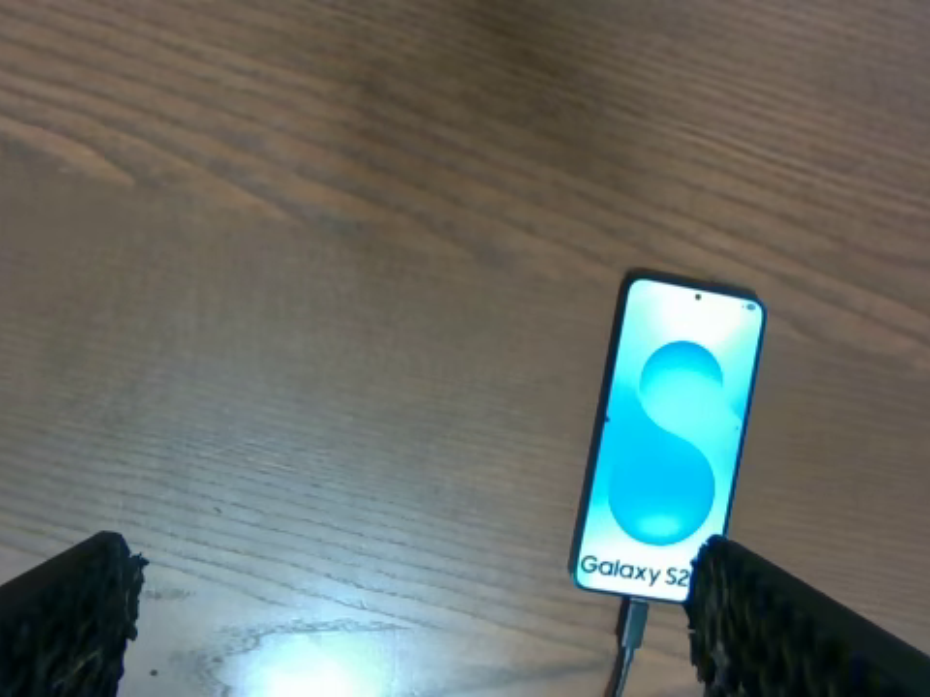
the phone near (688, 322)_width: 7 centimeters.
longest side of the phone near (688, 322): 16 centimeters.
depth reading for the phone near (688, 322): 31 centimeters.
